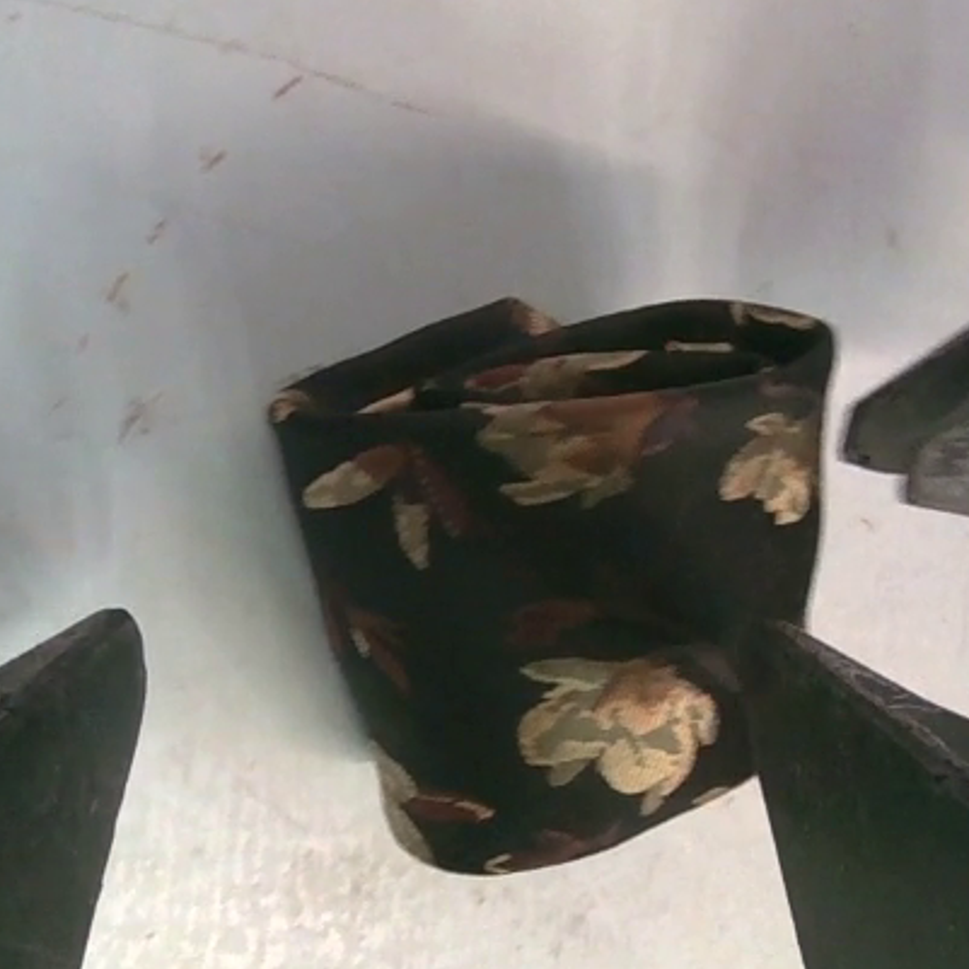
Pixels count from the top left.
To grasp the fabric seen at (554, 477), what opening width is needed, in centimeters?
The fabric seen at (554, 477): about 7.9 cm.
